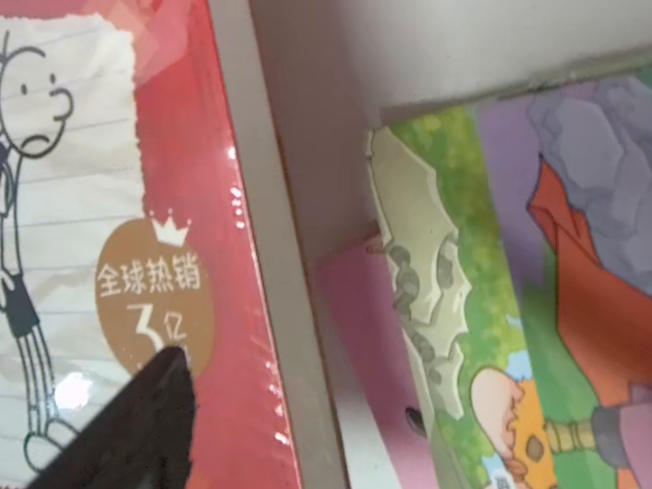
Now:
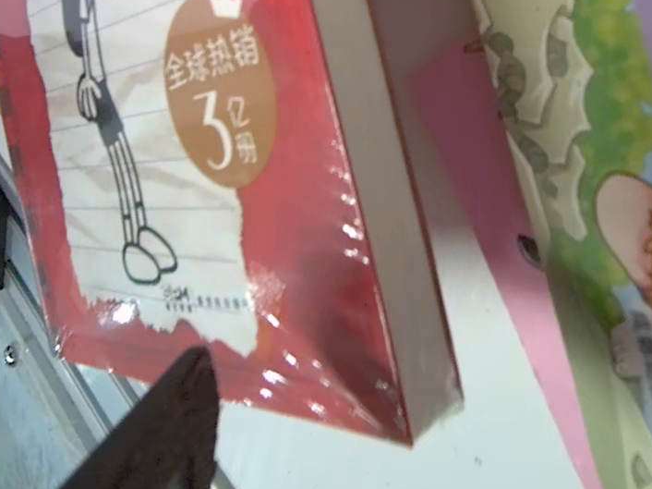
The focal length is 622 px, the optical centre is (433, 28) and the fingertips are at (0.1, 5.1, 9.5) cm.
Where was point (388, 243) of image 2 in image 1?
[313, 443]
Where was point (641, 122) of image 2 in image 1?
[506, 330]
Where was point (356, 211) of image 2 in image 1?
[285, 421]
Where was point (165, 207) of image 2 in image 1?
[82, 402]
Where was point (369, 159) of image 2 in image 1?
[300, 372]
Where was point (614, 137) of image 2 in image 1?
[486, 339]
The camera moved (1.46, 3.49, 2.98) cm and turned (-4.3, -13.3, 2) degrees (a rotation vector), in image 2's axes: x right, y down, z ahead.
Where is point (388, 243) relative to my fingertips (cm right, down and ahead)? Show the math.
Same point in image 1: (313, 443)
Lens distortion: small, but non-square pixels can throw off triangulation
Depth ≈ 9.8 cm
Right of the camera ≈ -0.7 cm
Down from the camera ≈ 3.2 cm
Offset = (right, down, depth) - fingertips = (-0.7, 3.2, 9.8) - (0.1, 5.1, 9.5) = (-0.8, -1.9, 0.3) cm
Between the fingers? maybe
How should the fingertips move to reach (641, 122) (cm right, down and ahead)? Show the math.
Same point in image 1: (506, 330)
Lens distortion: small, but non-square pixels can throw off triangulation
Depth ≈ 9.7 cm
Right of the camera = (x - centre x) · depth / focal length = (641 - 433) · 9.7 / 622 = 3.2 cm
Down from the camera = (y - centre y) · depth / focal length = (122 - 28) · 9.7 / 622 = 1.5 cm
Offset = (right, down, depth) - fingertips = (3.2, 1.5, 9.7) - (0.1, 5.1, 9.5) = (3.1, -3.6, 0.2) cm
Between the fingers? no
